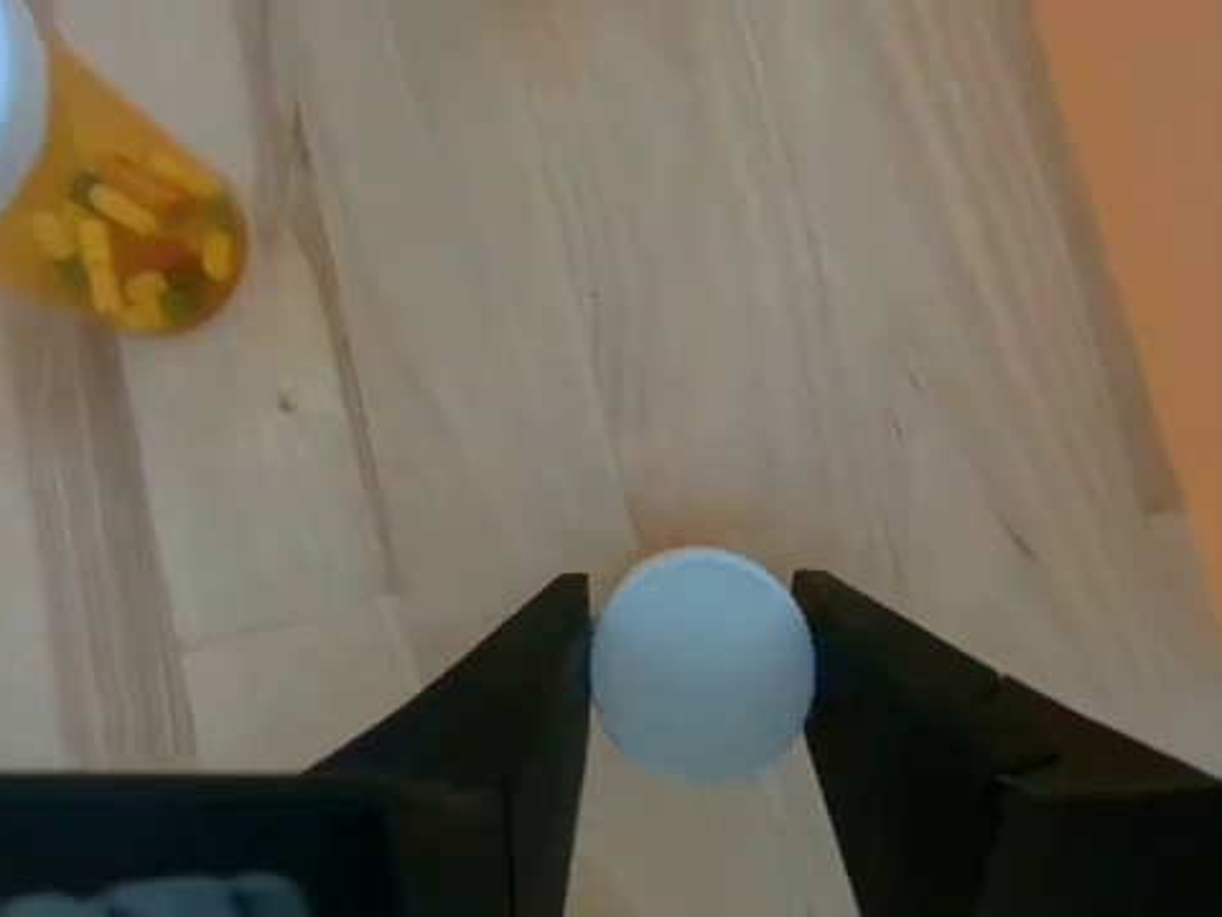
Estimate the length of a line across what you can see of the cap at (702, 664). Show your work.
Real span ~ 2.7 cm
Endpoints: (702, 548), (702, 780)
Apparent span = 780 - 548 = 232 px
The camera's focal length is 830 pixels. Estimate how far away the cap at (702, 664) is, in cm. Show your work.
Depth = focal length * real span / apparent span = 830 * 2.7 / 232 = 9.7 cm
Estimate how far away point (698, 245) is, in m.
0.162
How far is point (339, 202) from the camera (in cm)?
16.8
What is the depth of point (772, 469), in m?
0.158
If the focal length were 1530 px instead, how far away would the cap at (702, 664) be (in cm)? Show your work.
Depth = focal length * real span / apparent span = 1530 * 2.7 / 232 = 17.8 cm
